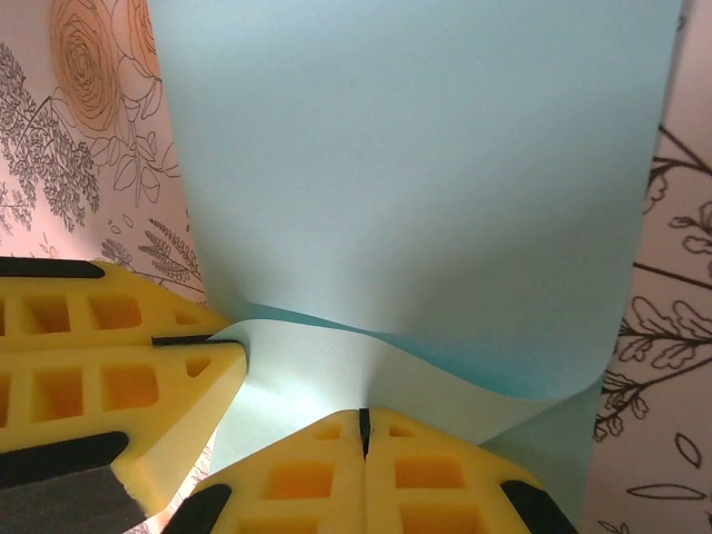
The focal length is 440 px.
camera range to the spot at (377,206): 7.8 cm.
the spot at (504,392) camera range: 7.4 cm.
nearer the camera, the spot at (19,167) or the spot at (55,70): The spot at (55,70).
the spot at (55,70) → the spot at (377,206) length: 12.6 cm.
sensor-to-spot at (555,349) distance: 6.6 cm.
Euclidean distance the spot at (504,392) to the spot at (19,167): 20.3 cm.
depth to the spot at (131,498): 8.1 cm.
